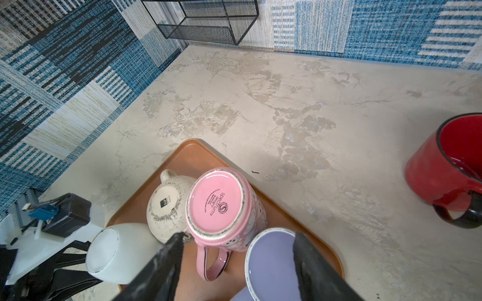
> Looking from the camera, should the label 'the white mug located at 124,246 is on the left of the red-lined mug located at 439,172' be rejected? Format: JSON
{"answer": "no"}
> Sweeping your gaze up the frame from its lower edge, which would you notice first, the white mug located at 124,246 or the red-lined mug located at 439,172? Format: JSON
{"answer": "the white mug"}
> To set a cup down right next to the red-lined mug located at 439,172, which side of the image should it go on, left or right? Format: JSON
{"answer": "right"}
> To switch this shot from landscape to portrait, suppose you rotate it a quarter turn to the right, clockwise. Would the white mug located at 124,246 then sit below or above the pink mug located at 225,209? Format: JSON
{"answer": "above"}
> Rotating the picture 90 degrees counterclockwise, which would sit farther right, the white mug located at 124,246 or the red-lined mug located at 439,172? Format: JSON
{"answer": "the white mug"}
